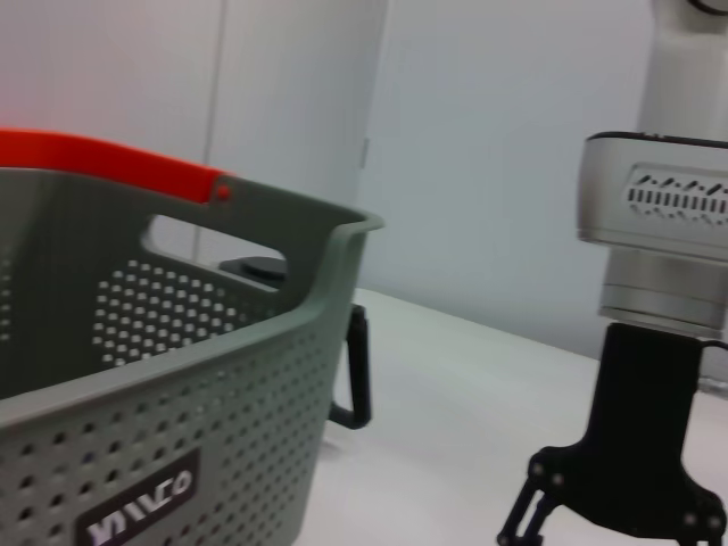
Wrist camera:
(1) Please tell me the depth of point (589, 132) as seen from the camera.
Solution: Point (589, 132) sits about 86.7 centimeters away.
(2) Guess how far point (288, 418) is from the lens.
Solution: 32.6 centimeters or so.
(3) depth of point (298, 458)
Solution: Approximately 35.3 centimeters.
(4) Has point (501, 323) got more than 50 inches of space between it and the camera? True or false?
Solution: false
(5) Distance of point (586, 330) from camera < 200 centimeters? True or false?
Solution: true
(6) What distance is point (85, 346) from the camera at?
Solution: It's roughly 48.0 centimeters from the lens.
